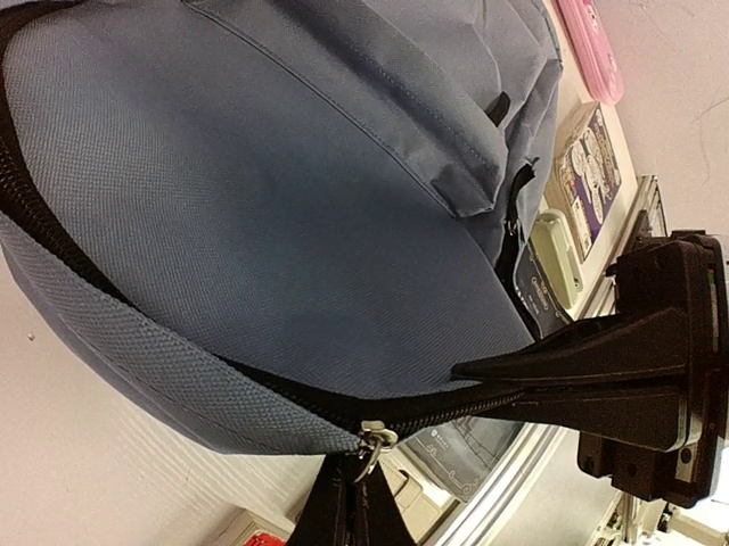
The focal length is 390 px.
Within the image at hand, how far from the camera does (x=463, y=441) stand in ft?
0.926

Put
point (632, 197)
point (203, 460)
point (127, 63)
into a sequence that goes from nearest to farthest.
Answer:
point (127, 63), point (203, 460), point (632, 197)

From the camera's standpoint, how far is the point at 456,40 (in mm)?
235

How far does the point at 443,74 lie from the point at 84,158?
7.62 inches

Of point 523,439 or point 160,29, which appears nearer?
point 160,29

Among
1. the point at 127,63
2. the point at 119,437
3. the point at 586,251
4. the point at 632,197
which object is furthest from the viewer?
the point at 632,197

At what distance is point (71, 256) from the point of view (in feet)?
0.253

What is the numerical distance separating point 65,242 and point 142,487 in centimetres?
17.2

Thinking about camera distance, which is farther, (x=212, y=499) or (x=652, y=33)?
(x=652, y=33)

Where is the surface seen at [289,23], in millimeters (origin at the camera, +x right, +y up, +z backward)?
(-38, 142, -195)

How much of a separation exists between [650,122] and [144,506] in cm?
82.5

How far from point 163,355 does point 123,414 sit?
0.140 m

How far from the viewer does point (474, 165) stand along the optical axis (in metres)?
0.220

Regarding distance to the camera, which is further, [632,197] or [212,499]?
[632,197]

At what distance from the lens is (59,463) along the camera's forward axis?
15.0 centimetres

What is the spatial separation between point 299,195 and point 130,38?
124mm

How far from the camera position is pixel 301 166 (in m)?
0.196

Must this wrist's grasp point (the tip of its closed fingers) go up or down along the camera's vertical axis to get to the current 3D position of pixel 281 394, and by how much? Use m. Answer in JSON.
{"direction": "up", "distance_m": 0.023}

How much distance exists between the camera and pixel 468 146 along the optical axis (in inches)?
8.68

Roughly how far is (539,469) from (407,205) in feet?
1.161

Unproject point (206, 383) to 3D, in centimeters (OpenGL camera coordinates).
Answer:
(-3.3, -2.6, -7.9)

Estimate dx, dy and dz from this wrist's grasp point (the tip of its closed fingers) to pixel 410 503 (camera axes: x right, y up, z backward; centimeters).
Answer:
(4.2, -12.6, -15.8)

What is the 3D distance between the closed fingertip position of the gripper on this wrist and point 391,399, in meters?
0.020

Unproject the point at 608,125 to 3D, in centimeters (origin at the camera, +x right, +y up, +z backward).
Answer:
(39.7, 22.0, -49.0)

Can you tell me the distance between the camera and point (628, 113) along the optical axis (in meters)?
0.529

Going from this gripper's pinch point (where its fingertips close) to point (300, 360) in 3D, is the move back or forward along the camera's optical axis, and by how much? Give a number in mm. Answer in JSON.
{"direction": "forward", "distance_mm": 35}

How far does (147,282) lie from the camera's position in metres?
0.109
